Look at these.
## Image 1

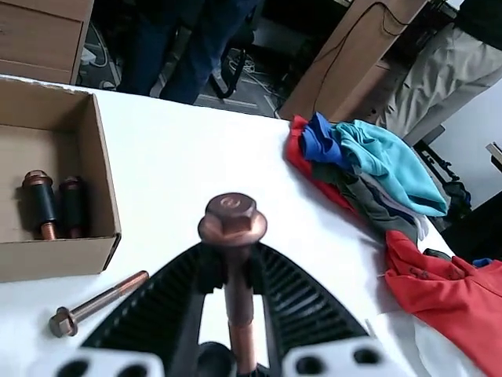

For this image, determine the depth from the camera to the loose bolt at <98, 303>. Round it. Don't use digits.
twenty-five centimetres
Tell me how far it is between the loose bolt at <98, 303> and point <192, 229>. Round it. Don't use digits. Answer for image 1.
twelve centimetres
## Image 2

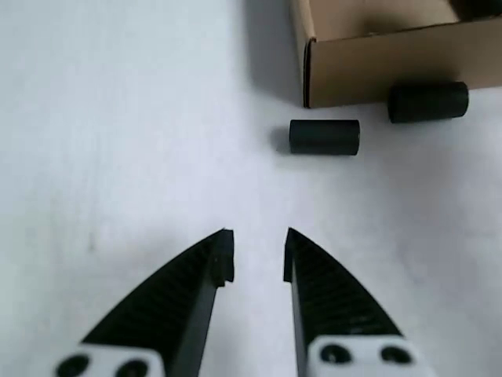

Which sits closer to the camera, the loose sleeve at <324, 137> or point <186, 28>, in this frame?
the loose sleeve at <324, 137>
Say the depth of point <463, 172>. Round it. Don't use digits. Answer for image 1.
two hundred sixty-four centimetres
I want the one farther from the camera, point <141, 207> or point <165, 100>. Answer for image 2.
point <165, 100>
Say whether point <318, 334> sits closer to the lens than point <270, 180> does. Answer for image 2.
yes
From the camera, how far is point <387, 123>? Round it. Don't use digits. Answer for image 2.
nineteen centimetres
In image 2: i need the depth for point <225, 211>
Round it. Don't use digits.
eighteen centimetres
